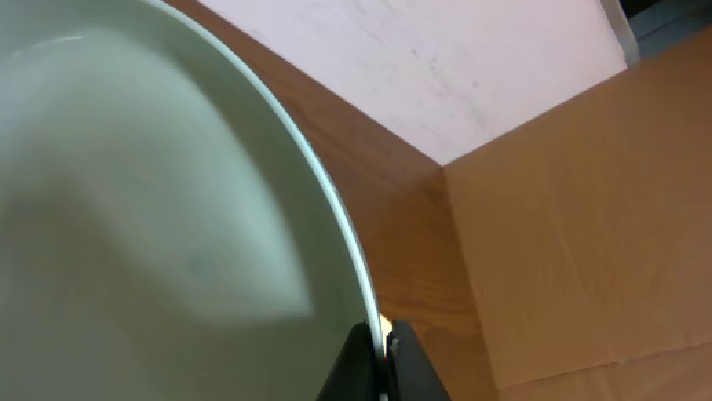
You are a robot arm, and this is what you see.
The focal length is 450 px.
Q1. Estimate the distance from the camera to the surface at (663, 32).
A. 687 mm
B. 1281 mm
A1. A. 687 mm

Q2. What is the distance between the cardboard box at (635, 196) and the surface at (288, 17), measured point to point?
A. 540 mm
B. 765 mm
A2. A. 540 mm

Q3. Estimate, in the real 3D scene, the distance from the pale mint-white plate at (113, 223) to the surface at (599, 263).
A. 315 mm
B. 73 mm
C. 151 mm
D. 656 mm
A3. D. 656 mm

